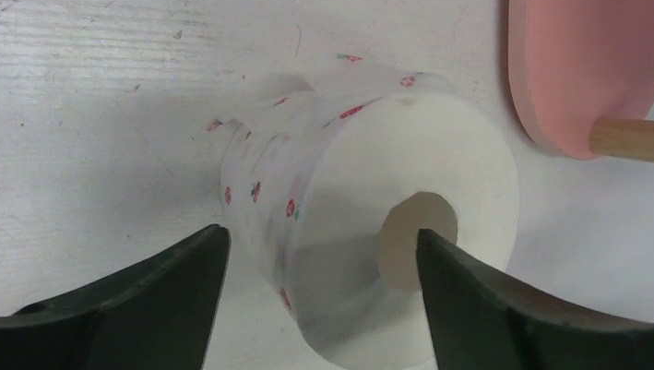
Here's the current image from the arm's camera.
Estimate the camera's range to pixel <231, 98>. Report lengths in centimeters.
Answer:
22.2cm
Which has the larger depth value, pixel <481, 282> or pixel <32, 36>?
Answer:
Pixel <32, 36>
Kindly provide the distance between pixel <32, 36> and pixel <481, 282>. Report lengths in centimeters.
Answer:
21.0cm
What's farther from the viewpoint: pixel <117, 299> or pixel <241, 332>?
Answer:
Pixel <241, 332>
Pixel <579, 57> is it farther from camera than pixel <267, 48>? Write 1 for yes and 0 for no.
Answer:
1
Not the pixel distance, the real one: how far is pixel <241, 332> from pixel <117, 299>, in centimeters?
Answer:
18.8cm
